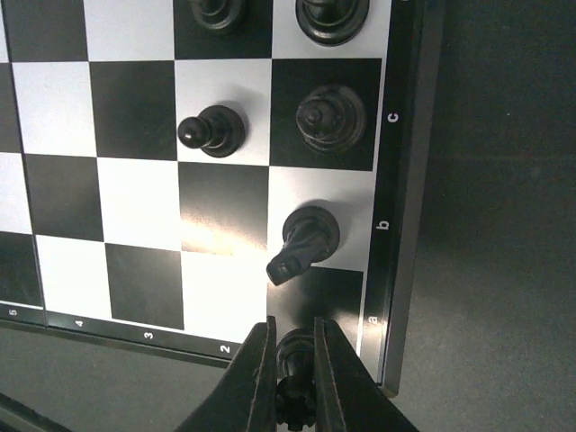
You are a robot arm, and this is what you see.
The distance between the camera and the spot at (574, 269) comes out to 11.3 centimetres.
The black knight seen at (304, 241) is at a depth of 9.0 centimetres.
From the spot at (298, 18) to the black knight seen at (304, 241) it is 6.0 centimetres.
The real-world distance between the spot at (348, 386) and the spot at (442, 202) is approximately 7.8 centimetres.
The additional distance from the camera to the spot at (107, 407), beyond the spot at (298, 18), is 7.3 centimetres.
